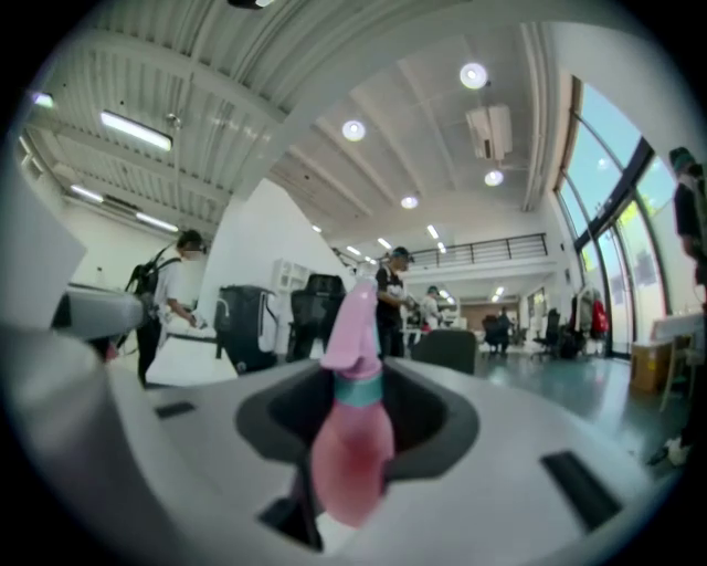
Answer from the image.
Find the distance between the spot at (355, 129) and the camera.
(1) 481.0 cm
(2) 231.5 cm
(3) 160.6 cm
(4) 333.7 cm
4
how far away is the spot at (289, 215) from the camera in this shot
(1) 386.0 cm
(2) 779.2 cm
1
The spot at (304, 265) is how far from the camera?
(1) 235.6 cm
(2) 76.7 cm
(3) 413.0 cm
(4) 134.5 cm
3
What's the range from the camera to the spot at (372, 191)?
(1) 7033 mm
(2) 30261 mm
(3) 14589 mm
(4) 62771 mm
1
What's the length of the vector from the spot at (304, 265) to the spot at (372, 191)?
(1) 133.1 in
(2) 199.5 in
2
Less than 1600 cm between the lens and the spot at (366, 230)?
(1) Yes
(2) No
1
